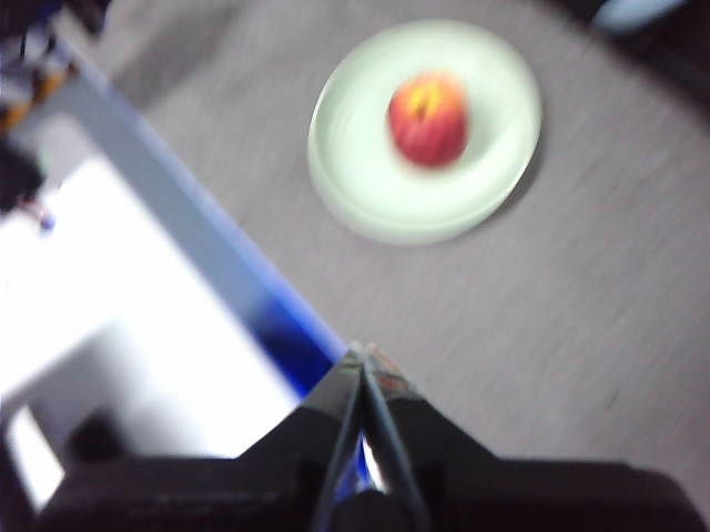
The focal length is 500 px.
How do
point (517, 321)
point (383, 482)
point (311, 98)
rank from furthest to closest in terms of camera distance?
point (311, 98) → point (517, 321) → point (383, 482)

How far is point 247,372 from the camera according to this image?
0.425m

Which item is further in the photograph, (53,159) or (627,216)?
(53,159)

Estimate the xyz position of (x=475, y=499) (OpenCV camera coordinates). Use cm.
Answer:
(1.2, 2.5, 5.3)

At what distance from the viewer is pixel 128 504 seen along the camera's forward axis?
5.2 cm

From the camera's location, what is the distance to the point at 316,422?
0.296 ft

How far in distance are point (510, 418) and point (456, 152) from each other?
220 mm

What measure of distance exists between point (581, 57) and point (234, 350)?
0.415 metres

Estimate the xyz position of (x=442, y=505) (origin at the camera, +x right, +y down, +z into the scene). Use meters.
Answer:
(0.009, 0.029, 0.061)

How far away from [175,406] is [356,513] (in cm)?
39.5

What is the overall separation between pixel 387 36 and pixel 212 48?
18.8 cm

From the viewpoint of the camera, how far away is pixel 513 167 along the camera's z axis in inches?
16.93

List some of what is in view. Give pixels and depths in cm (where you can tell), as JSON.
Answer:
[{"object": "plate", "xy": [366, 178], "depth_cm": 46.4}, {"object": "blue strip", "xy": [212, 255]}, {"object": "apple", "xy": [427, 118], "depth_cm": 39.6}]

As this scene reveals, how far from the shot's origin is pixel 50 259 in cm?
48.2

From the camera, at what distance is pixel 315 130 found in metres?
0.470

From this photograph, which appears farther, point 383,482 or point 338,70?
point 338,70

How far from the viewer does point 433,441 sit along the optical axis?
3.34 inches

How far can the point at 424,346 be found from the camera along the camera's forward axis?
41.4cm
